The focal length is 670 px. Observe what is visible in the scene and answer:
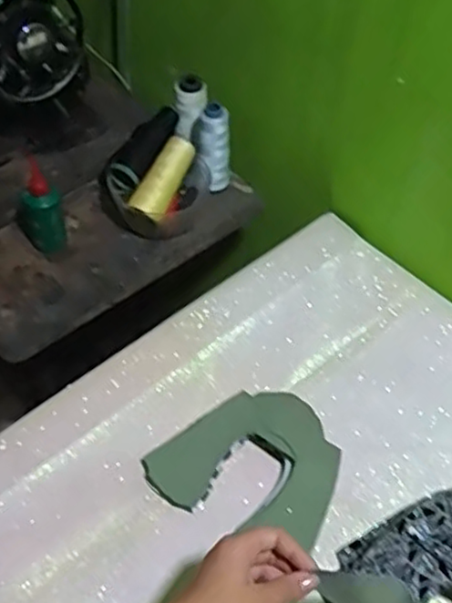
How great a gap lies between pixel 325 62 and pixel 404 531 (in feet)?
1.664

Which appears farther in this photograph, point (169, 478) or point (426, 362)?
point (426, 362)

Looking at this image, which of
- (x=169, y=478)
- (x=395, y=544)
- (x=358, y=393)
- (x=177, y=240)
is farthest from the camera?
(x=177, y=240)

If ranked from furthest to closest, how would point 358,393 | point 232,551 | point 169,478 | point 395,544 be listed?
point 358,393
point 169,478
point 395,544
point 232,551

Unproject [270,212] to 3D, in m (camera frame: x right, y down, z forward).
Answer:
(0.060, -0.119, 0.911)

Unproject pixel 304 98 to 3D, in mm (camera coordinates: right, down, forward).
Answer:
(94, -239, 811)

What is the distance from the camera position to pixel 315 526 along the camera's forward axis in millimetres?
585

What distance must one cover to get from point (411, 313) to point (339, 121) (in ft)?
0.769

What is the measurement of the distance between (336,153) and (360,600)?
1.705 feet

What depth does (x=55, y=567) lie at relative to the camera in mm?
578

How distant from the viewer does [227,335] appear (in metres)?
0.729

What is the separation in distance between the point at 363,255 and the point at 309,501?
338mm

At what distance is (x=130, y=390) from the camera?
68.5 cm

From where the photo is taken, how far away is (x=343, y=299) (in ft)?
2.530

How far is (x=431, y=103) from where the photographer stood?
0.683m

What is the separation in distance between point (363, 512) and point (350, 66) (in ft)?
1.514

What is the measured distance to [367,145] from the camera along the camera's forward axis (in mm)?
766

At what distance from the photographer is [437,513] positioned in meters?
0.532

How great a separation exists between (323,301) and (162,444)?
0.254m

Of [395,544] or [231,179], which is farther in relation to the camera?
[231,179]

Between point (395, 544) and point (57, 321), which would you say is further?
point (57, 321)

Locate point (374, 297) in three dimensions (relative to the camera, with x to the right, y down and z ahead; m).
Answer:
(0.172, -0.005, 0.779)

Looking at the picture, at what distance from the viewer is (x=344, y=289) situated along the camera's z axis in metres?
0.781
